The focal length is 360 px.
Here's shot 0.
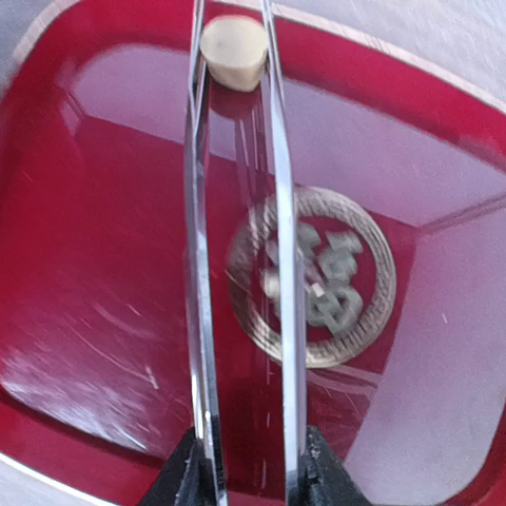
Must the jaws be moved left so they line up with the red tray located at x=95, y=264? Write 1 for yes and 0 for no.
1
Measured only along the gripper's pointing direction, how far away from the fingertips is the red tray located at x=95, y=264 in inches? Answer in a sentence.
That'd be 1.3 inches.
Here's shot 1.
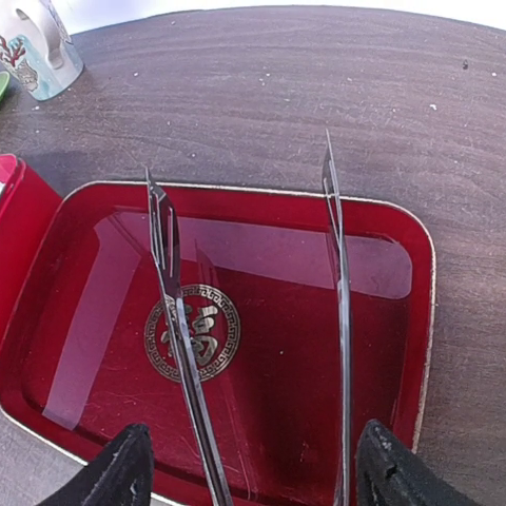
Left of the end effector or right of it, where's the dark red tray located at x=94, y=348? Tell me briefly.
Should be left.
